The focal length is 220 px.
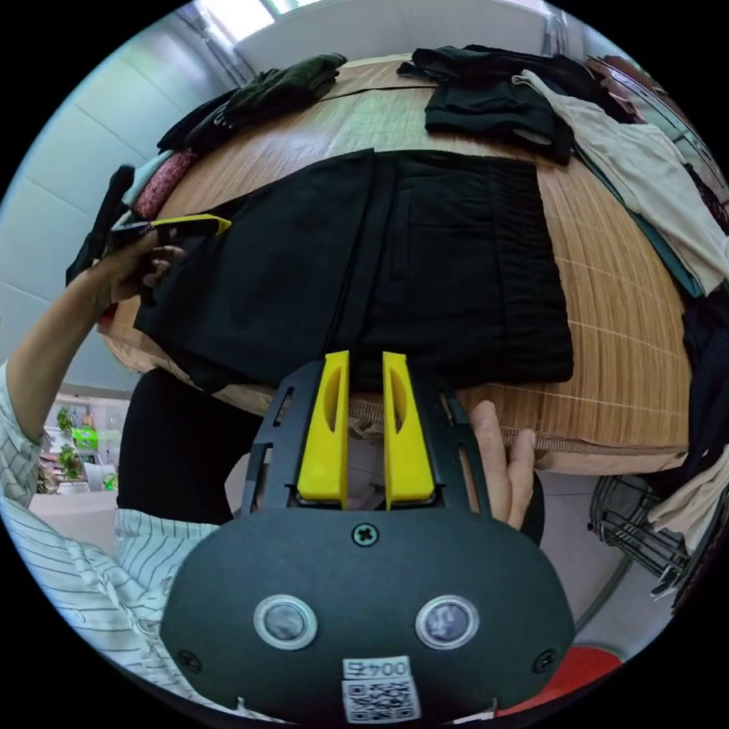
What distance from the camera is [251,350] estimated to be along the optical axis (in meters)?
0.185

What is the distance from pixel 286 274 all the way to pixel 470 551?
0.221 metres

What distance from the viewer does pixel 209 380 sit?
7.93 inches

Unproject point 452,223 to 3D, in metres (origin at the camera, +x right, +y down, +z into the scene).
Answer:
(0.075, -0.122, 0.161)

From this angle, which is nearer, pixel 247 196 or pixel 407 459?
pixel 407 459

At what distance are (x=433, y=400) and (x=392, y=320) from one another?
9.1cm

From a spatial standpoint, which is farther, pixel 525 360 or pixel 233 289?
pixel 233 289

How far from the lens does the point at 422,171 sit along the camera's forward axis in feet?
0.589

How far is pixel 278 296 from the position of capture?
0.189 meters

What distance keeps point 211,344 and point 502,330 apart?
260mm

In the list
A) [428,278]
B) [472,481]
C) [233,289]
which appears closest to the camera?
[472,481]

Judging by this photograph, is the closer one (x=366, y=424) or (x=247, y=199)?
(x=366, y=424)

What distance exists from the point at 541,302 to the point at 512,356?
4.8 cm

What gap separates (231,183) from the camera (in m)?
0.305

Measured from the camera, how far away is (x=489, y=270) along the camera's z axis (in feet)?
0.473

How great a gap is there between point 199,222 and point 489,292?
0.341 m

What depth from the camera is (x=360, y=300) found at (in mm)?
170

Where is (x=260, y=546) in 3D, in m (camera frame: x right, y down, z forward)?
(-0.026, 0.045, 0.041)

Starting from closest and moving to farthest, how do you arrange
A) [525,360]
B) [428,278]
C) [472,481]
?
[472,481] < [525,360] < [428,278]

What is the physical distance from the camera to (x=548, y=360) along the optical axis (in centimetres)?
12.0

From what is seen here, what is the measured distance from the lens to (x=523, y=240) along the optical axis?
136 millimetres

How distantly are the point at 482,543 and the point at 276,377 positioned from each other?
0.171m

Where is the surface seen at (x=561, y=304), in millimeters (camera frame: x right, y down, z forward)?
(143, -44, 120)
